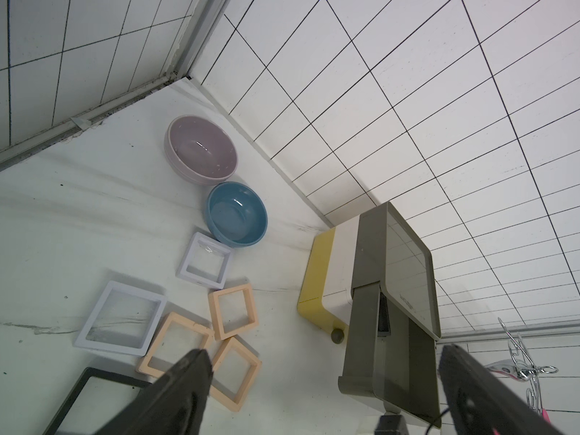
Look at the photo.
1. depth of the point at [507, 70]
Answer in a sentence.
Judging by eye, the point at [507, 70] is 0.371m from the camera.
2. Find the distance between the point at [462, 386] and the camera. Answer in a sentence.
Judging by eye, the point at [462, 386] is 0.073m from the camera.
3. Find the depth of the point at [439, 29]. Answer in a sentence.
Looking through the camera, the point at [439, 29] is about 0.374m away.
4. Along the viewing direction, how far away is the point at [481, 319]? Answer in a sentence.
Judging by eye, the point at [481, 319] is 0.775m from the camera.
5. Estimate the camera's range to the point at [199, 268]. Answer in a sentence.
The camera sees the point at [199, 268] at a depth of 0.420m.
6. Calculate the distance from the point at [199, 268] to the point at [375, 253]. Answer in a sentence.
From the point at [199, 268] to the point at [375, 253] it is 0.302m.
7. I'd like to know the distance between the point at [277, 192] and the point at [481, 319]. Answer in a sentence.
A straight line from the point at [277, 192] to the point at [481, 319] would be 0.809m long.
